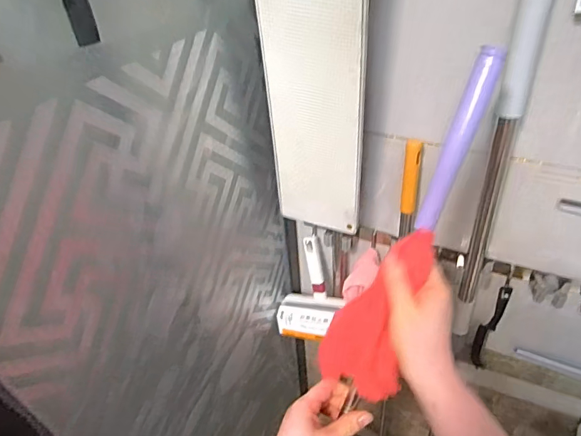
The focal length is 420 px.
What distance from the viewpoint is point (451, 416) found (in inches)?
14.17

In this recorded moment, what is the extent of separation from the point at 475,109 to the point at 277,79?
0.755 feet

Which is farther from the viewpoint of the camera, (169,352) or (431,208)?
(169,352)

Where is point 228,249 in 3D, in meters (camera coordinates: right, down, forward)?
(-0.084, 0.043, 0.593)

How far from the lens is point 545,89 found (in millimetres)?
460

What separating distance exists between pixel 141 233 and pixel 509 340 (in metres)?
0.645

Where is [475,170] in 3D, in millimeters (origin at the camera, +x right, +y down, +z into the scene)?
(264, -67, 580)

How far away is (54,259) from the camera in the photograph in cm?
35.3

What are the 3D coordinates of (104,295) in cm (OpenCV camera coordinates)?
(-17.0, 7.1, 40.5)

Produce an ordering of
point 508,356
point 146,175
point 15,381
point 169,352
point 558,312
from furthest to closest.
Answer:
point 508,356 → point 558,312 → point 169,352 → point 146,175 → point 15,381

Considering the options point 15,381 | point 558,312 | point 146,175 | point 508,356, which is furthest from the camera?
point 508,356

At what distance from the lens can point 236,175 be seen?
0.561 meters

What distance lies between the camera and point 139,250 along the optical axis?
430 millimetres

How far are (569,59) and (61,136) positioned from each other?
1.614 feet

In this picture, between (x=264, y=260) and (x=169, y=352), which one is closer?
(x=169, y=352)

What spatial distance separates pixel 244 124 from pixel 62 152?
9.90 inches

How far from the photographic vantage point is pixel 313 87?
0.477 meters

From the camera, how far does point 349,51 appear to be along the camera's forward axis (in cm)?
43.1

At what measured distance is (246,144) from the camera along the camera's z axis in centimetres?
56.1

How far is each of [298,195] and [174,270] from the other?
205 mm

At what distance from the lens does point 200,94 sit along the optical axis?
456 millimetres

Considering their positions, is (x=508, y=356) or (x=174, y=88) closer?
(x=174, y=88)

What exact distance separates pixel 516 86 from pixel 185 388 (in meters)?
0.548
